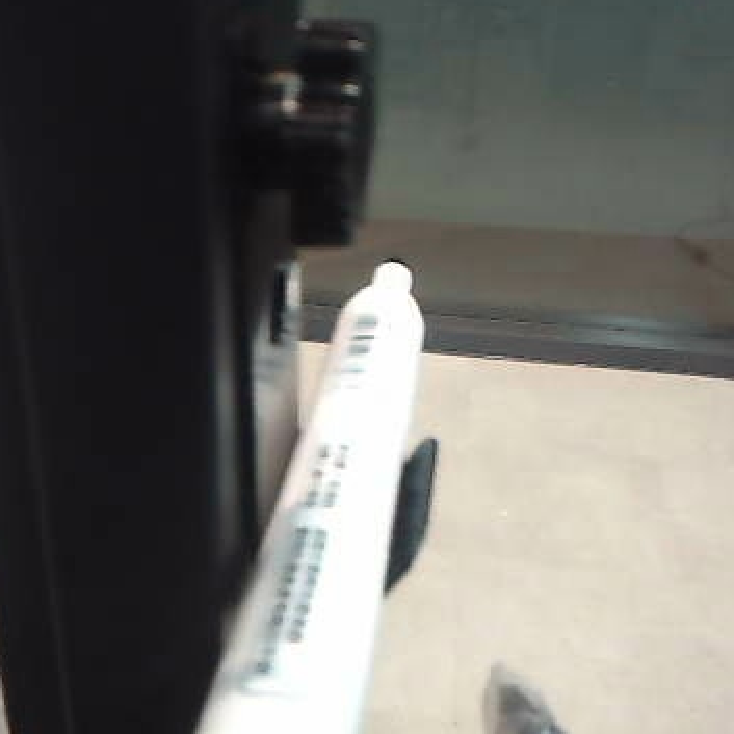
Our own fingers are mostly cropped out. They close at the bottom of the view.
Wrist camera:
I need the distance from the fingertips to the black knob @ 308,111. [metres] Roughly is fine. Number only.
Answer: 0.06
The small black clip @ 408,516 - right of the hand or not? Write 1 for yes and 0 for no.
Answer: 1
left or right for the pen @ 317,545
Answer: right
